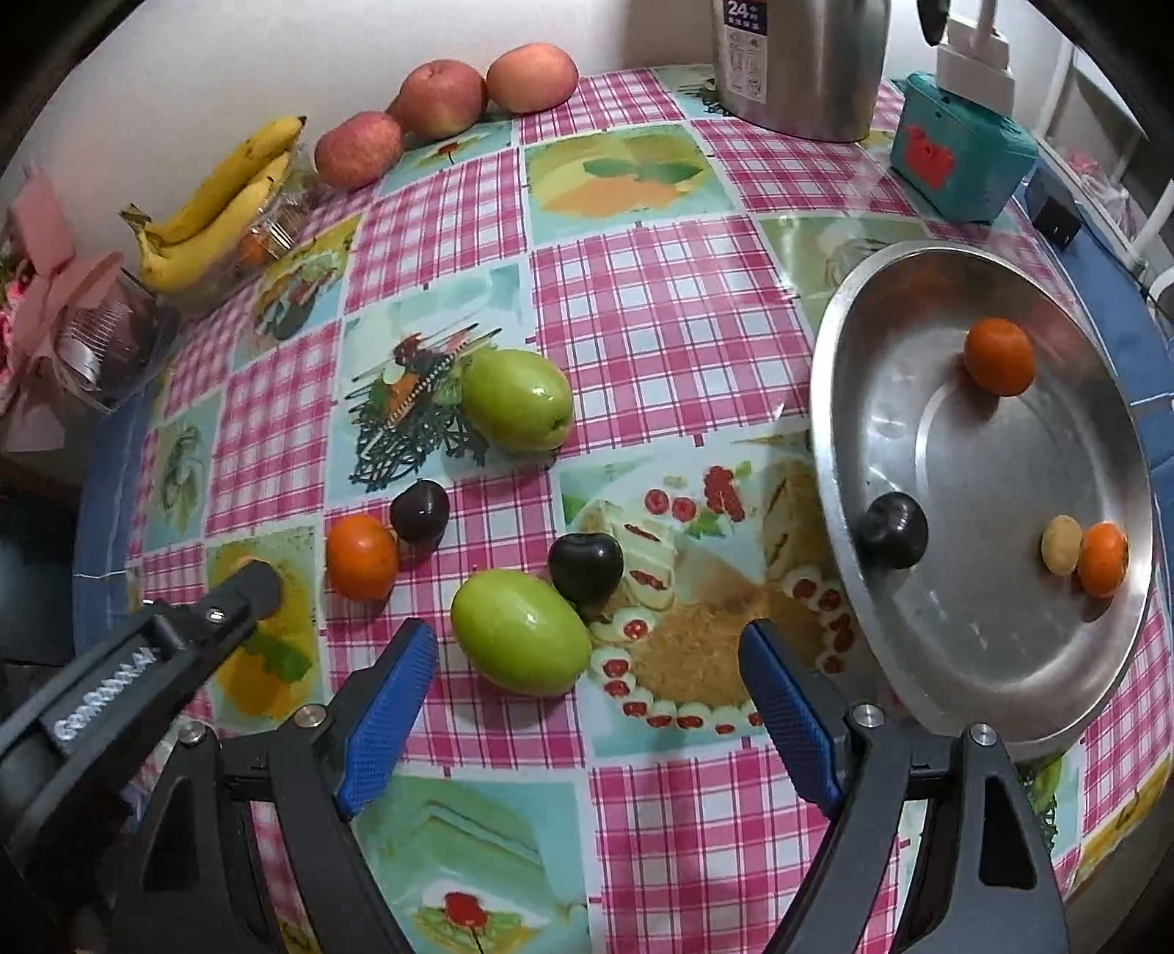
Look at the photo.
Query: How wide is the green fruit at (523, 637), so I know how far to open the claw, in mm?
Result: 49mm
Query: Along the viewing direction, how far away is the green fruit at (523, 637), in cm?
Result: 13.7cm
